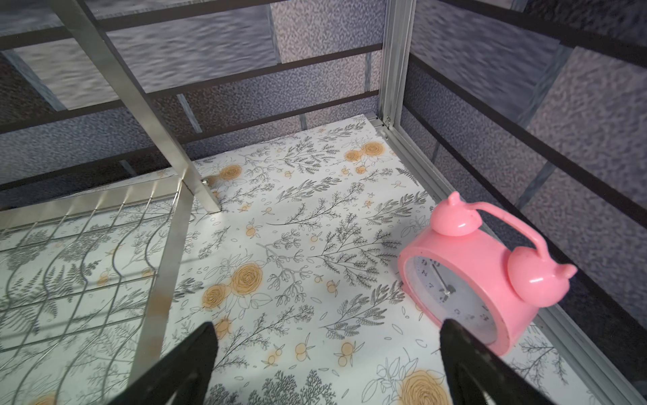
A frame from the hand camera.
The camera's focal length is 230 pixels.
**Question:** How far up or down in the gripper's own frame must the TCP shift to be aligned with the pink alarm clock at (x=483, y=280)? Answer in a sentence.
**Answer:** Go 0.027 m down.

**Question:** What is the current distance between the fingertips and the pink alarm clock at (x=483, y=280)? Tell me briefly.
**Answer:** 0.126 m from the fingertips.

